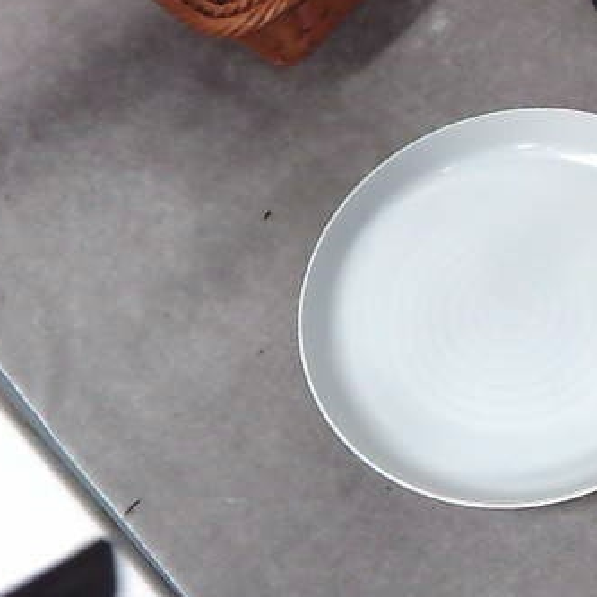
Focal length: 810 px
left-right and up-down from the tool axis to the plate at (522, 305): 58 millimetres to the right, then 31 millimetres down.
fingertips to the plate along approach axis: 232 millimetres.
